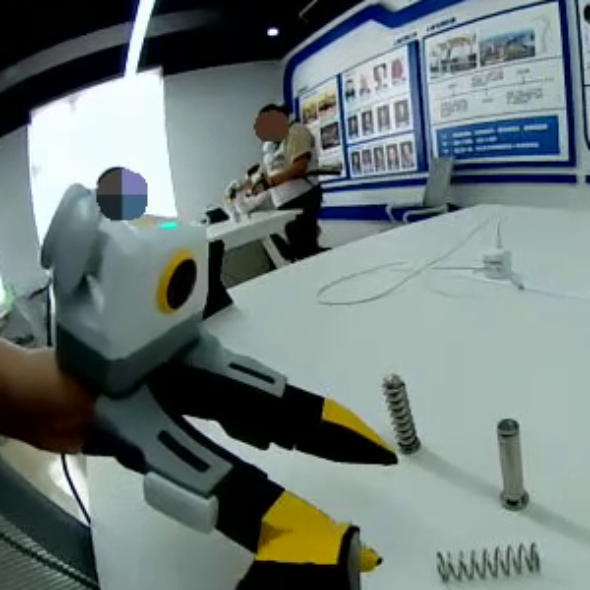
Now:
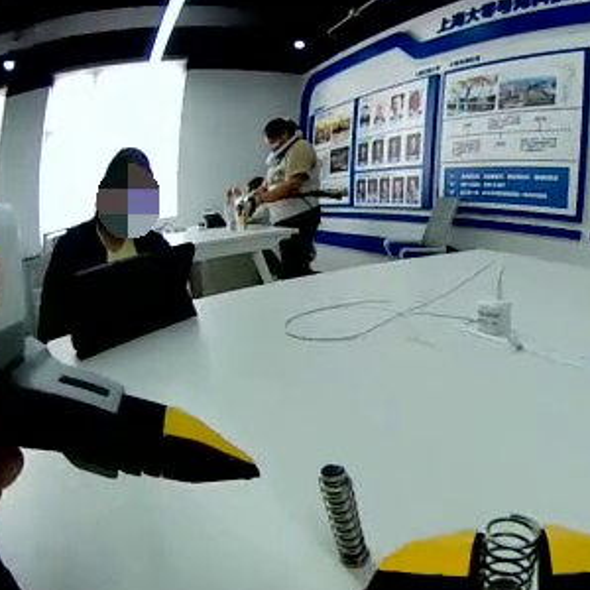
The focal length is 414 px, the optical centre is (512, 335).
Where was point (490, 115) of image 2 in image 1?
[473, 73]
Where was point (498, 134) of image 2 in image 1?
[483, 91]
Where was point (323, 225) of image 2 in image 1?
[326, 201]
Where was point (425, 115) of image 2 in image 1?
[409, 81]
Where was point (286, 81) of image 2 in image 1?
[264, 69]
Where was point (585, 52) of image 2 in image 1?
[558, 2]
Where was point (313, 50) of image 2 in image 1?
[288, 35]
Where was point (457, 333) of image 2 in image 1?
[467, 281]
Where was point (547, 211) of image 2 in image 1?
[541, 159]
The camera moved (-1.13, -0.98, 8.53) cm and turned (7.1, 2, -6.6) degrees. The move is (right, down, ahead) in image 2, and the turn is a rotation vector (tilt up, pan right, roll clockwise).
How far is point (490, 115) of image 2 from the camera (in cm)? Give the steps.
Same point in image 1: (473, 73)
Lens distortion: too large to triangulate
Estimated depth: about 246.4 cm
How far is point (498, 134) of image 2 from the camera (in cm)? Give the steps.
Same point in image 1: (483, 91)
Lens distortion: too large to triangulate
Estimated depth: about 246.5 cm
